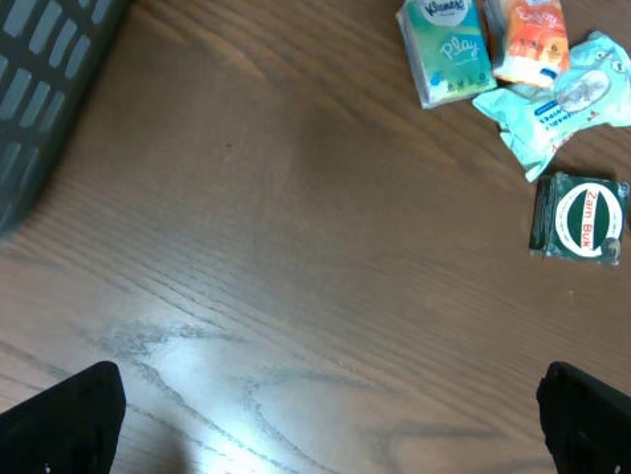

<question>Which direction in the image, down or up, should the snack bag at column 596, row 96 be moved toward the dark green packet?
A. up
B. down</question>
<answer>B. down</answer>
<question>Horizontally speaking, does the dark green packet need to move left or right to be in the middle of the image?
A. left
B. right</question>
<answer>A. left</answer>
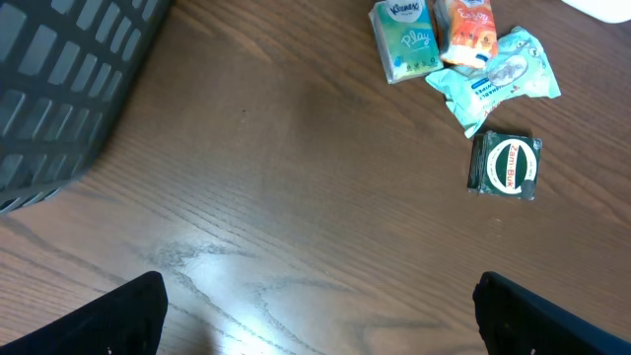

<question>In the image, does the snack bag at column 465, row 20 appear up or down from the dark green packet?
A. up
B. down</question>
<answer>A. up</answer>
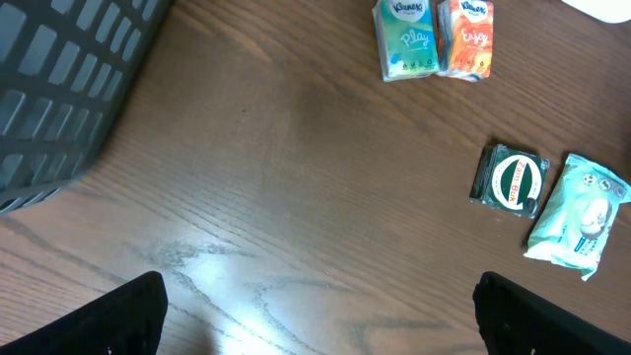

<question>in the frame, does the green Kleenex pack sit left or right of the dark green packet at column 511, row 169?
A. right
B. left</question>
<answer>B. left</answer>
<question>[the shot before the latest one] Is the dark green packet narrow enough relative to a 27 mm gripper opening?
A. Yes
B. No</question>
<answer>B. No</answer>
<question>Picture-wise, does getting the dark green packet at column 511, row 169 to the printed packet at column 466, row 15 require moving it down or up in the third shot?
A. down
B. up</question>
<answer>B. up</answer>
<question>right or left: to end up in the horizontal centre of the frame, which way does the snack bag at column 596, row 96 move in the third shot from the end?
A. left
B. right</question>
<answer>A. left</answer>
